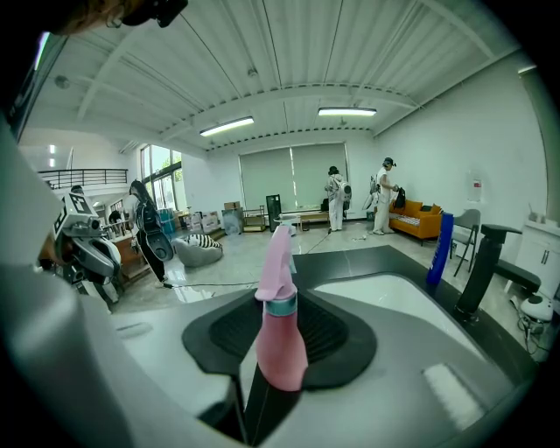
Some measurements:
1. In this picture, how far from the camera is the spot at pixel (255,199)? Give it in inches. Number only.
182.4
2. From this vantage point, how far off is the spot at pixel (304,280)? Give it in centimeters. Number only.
35.7
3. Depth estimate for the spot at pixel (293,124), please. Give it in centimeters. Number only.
322.3
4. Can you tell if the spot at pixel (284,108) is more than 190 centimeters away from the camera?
Yes.
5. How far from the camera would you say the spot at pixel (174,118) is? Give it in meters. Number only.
1.900
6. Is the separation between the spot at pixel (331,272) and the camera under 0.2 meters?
No.
